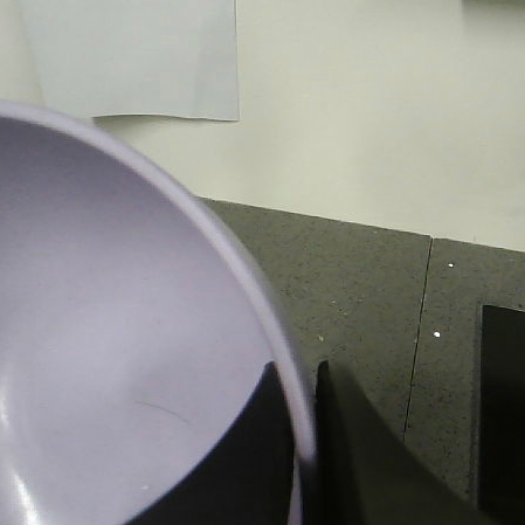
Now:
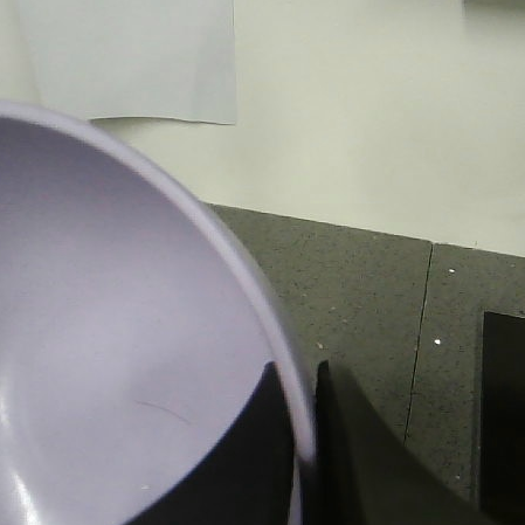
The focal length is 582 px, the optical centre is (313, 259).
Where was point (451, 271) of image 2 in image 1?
[450, 266]
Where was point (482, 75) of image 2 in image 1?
[480, 71]
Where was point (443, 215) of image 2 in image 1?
[443, 210]
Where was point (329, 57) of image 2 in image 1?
[329, 54]
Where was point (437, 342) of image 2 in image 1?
[437, 334]
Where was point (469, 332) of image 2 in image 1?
[468, 325]
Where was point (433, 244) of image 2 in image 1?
[432, 239]
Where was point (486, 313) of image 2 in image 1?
[485, 307]
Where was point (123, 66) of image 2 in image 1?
[126, 62]
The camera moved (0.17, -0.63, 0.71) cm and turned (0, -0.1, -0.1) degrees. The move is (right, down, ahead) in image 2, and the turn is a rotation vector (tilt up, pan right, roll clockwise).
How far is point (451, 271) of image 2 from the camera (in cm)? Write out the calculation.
Same point in image 1: (450, 266)
Lens distortion: small
With the camera's turn undone = (450, 266) rotated by (0, 0.1, 0.1) degrees = (451, 266)
Shift in y = 266 − 271 = -5 px, too small to triangulate
Depth by eye ≈ 64.1 cm
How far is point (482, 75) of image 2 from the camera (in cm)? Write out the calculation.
Same point in image 1: (480, 71)
Lens distortion: small
With the camera's turn undone = (480, 71) rotated by (0, 0.1, 0.1) degrees = (481, 71)
Shift in y = 71 − 75 = -4 px, too small to triangulate
Depth by eye ≈ 54.5 cm
